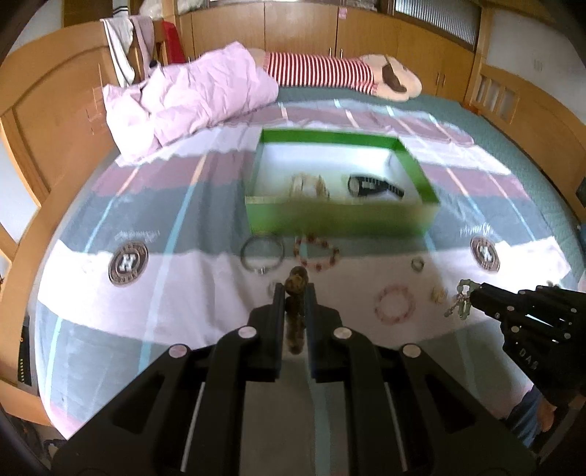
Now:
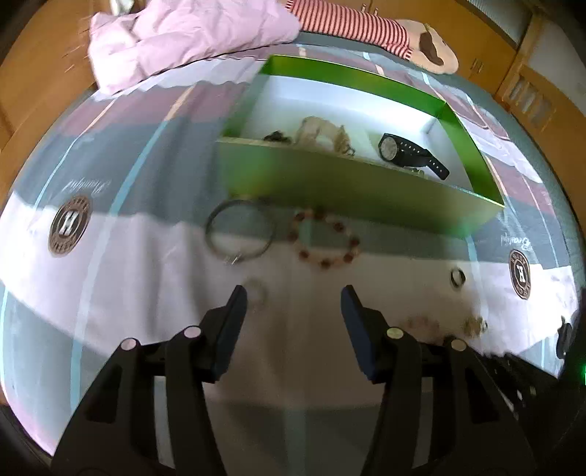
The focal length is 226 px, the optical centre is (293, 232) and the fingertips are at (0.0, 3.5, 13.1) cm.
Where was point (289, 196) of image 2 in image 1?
[290, 229]
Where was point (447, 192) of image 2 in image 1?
[399, 209]
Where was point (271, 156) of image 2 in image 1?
[277, 207]
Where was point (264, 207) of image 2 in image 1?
[276, 237]
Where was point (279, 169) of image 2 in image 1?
[282, 214]
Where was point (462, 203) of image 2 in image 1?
[413, 214]
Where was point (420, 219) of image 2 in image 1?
[382, 230]
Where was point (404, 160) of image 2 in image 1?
[368, 191]
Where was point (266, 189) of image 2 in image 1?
[275, 226]
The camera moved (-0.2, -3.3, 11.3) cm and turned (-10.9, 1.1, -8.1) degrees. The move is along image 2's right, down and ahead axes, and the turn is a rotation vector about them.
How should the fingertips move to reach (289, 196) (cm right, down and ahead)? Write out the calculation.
Same point in image 1: (290, 229)
Lens distortion: small
Corrected for the turn = (290, 229) rotated by (10.9, -1.1, 8.1) degrees = (289, 185)
Disparity in y = 185 - 196 = -11 px
Pixels from centre = 185 - 232 = -47 px
Depth = (focal length * move down - pixels from centre * move ahead) / disparity = (226 * (-3.3) - (-47) * 11.3) / (-11) = (-745.8 - (-531.1)) / (-11) = -214.7 / (-11) = 19.5 cm
Right of the camera = (x - centre x) * depth / focal length = (289 - 293) * 19.5 / 226 = -0.3 cm
Down from the camera = (y - centre y) * depth / focal length = (196 - 232) * 19.5 / 226 = -3.1 cm
Offset = (right, down, depth) - fingertips = (-0.3, -3.1, 19.5) - (0.0, 3.5, 13.1) = (-0.3, -6.6, 6.4) cm
Between the fingers? no
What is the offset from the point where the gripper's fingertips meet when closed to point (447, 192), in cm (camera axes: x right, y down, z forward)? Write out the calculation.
Same point in image 1: (399, 209)
Lens distortion: too large to triangulate
Estimated depth: about 15.6 cm
Right of the camera: about 13.0 cm
Down from the camera: about -3.4 cm
Offset = (right, down, depth) - fingertips = (13.0, -3.4, 15.6) - (0.0, 3.5, 13.1) = (13.0, -6.9, 2.5) cm
Between the fingers? no
